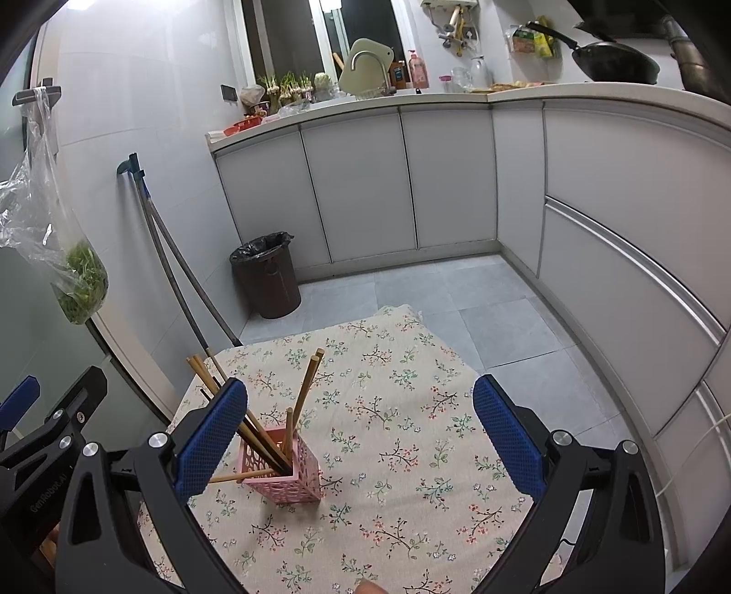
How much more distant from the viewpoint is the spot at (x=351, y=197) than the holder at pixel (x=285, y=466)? My estimate is 83.1 cm.
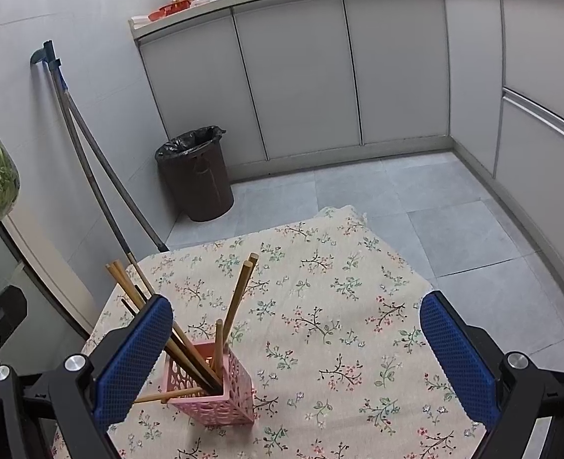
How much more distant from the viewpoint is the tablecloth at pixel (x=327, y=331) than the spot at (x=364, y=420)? My estimate is 10.8 cm.
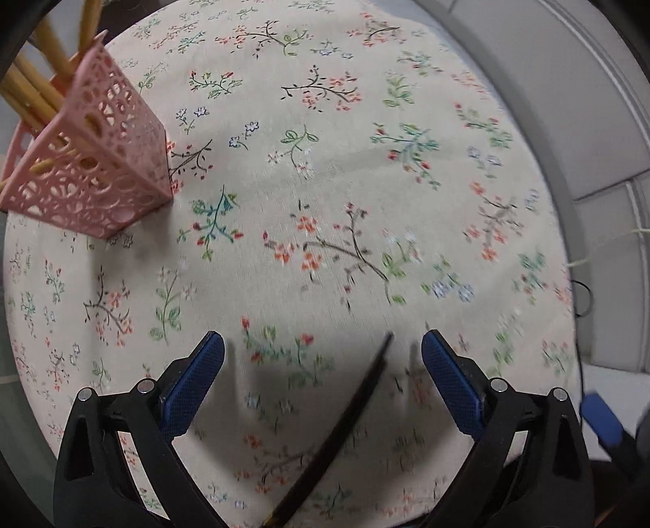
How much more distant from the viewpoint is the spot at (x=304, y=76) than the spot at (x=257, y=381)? My estimate is 2.2 cm.
